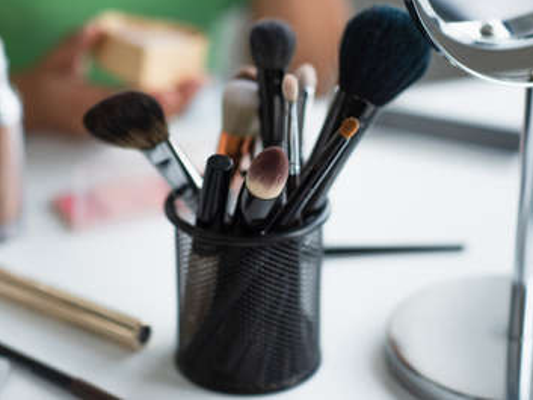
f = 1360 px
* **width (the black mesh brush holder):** 89mm
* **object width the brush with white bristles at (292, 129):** 9mm
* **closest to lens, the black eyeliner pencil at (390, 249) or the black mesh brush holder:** the black mesh brush holder
